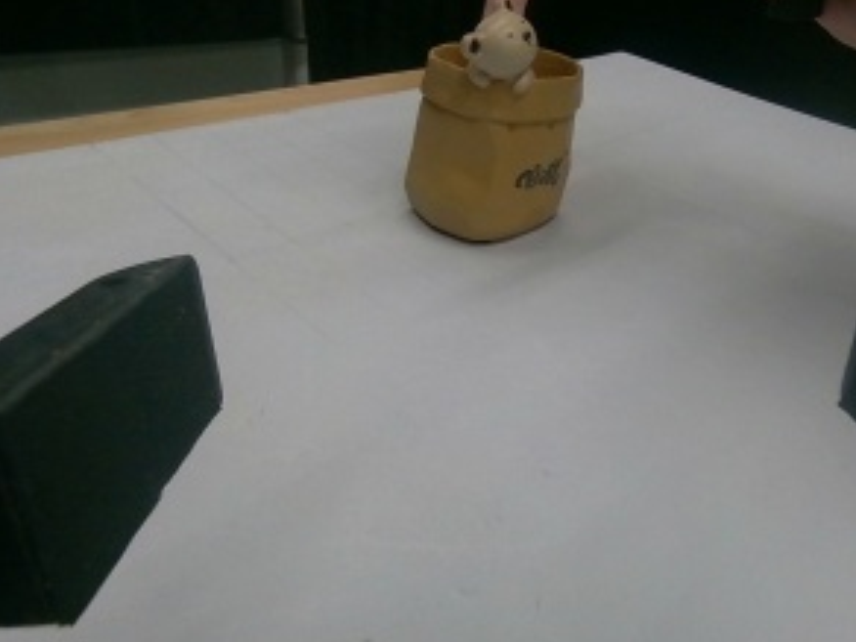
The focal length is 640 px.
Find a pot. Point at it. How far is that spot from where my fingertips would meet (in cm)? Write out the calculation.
Where the fingertips would meet: pixel (527, 293), depth: about 10.8 cm
Pot: pixel (493, 150), depth: about 28.4 cm
Forward = object depth - fingertip depth = 28.4 - 10.8 = 17.6 cm
Right of the fingertips: about -0.7 cm
Down from the fingertips: about -7.1 cm
Distance = sqrt(forward^2 + right^2 + down^2) = sqrt(17.6^2 + (-0.7)^2 + (-7.1)^2) = 19.0 cm
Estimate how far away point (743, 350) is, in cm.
26.7
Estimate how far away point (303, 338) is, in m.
0.237
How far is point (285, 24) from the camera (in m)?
1.729
